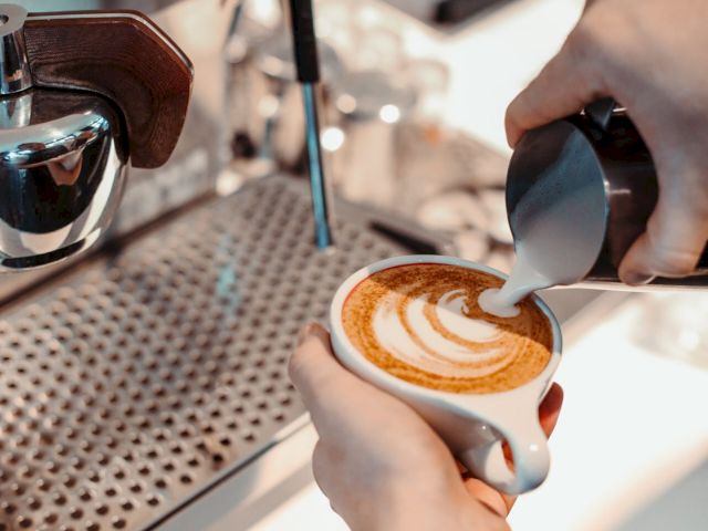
(1) checking depth order, the point at 117,306 or the point at 64,77 nearer the camera?
Solution: the point at 64,77
(2) checking depth order, the point at 392,383 or the point at 93,361 nearer the camera?
Solution: the point at 392,383
(3) the depth at the wooden machine handle at 117,71?
Solution: 26.3 inches
(4) Give me the depth of the white ceramic cup at 465,408.
Solution: 25.3 inches
(5) Estimate the distance that separates the wooden machine handle at 117,71 and the white ceramic cup at 465,408.
Solution: 8.7 inches
